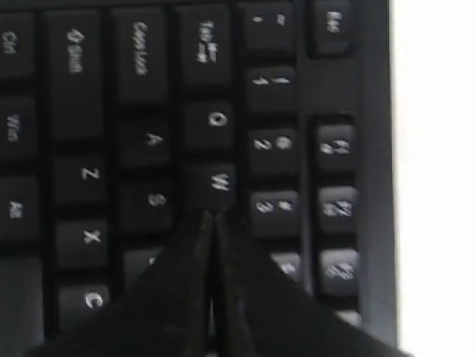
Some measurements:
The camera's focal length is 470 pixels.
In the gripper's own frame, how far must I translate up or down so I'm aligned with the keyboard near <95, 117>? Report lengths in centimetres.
Up by 3.1 cm.

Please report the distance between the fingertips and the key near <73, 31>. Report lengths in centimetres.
Around 7.9 cm.

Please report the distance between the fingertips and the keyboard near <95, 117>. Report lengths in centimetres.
Around 5.5 cm.

